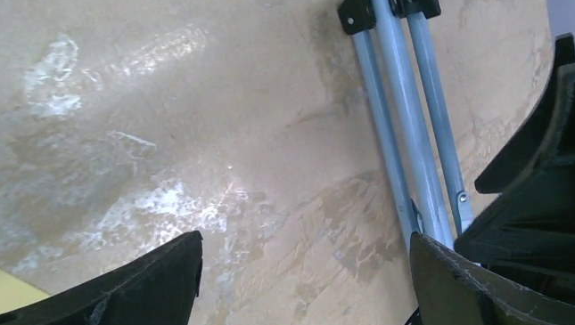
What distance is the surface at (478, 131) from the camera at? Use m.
0.41m
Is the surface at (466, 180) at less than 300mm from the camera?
no
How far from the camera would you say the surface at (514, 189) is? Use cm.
18cm
